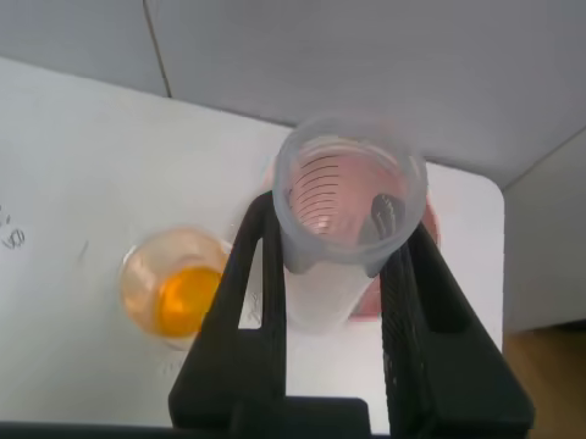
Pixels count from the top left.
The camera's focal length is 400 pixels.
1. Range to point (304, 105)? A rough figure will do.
40 centimetres
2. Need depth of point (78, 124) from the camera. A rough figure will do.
42 centimetres
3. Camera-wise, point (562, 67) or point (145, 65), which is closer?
point (562, 67)
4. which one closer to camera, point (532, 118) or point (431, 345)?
point (431, 345)
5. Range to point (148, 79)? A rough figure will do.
42 centimetres
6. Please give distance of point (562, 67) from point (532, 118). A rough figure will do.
6 centimetres
